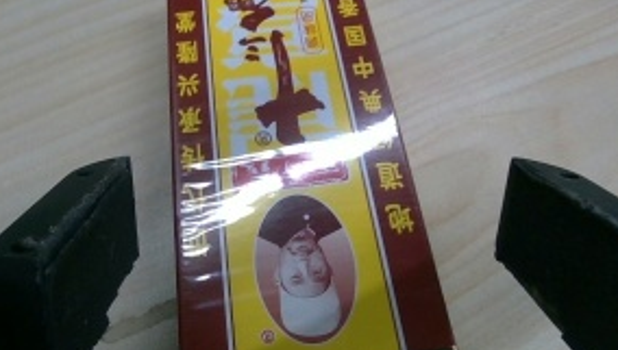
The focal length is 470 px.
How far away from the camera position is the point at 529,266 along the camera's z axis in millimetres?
92

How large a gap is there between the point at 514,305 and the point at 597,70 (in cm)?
8.7

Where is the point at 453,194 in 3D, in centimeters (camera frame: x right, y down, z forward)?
(4.3, 0.6, 14.4)

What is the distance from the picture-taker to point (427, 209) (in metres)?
0.141

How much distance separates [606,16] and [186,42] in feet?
0.485

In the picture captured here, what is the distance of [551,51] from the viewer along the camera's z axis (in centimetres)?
16.6

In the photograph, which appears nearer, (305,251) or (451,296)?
(305,251)

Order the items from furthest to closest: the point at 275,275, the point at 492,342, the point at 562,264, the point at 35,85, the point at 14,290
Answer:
the point at 35,85
the point at 492,342
the point at 275,275
the point at 562,264
the point at 14,290

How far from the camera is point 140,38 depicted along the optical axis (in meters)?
0.159

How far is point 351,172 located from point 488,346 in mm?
59

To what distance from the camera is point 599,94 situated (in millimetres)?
160

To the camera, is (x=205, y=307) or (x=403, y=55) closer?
(x=205, y=307)

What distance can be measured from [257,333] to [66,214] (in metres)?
0.049

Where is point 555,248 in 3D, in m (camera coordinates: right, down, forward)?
(0.042, 0.013, 0.085)

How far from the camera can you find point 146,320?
0.409ft

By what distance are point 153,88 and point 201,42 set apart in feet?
0.108

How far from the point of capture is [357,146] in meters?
0.119

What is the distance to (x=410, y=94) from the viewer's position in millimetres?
156

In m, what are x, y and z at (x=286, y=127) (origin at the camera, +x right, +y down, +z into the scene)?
(-0.006, -0.012, 0.119)

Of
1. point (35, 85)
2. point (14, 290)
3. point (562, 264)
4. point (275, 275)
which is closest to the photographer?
point (14, 290)

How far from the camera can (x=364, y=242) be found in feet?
0.359

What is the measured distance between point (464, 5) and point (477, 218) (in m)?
0.080
